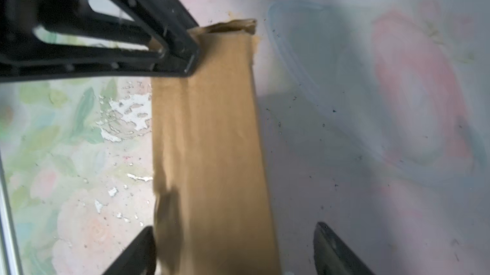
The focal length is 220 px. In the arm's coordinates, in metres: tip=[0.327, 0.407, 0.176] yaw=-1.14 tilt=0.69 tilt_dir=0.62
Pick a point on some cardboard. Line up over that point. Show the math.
Cardboard: pixel (215, 236)
Spot straight below the gripper: (230, 236)
Gap right in the image ≈ -0.005 m
Gap up in the image ≈ 0.002 m
Image right, in the arm's axes = (cos(yaw), sin(yaw)) = (cos(-1.14), sin(-1.14)) = (0.418, -0.909)
Image up, in the arm's axes = (-sin(yaw), cos(yaw)) = (0.909, 0.418)
Move = gap right · image right + gap up · image up = -0.005 · (0.418, -0.909) + 0.002 · (0.909, 0.418) = (0.000, 0.005) m
Goal = tip + move = (0.327, 0.407) + (0.000, 0.005) = (0.327, 0.412) m
Distance to move = √(0.000² + 0.005²) = 0.005 m
Lined up already (within 0.02 m)? 0.005 < 0.02, so yes
